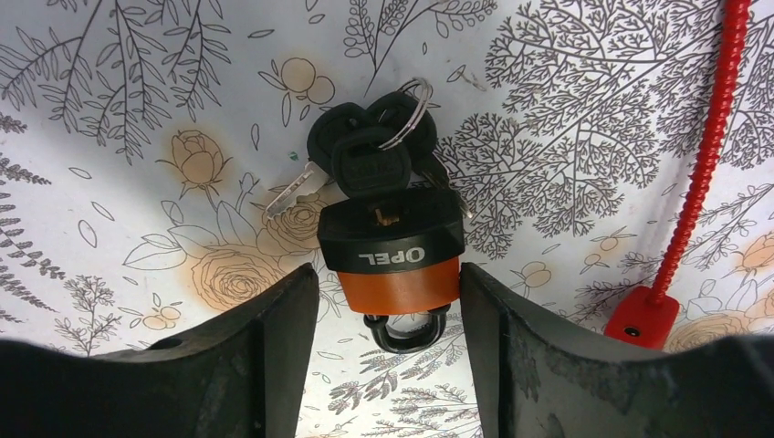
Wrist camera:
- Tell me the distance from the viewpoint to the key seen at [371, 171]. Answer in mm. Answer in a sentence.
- From where the picture was taken, the key seen at [371, 171] is about 115 millimetres away.
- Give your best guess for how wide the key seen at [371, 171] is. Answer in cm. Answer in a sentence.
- To grasp the key seen at [371, 171], the gripper must open about 2.2 centimetres.
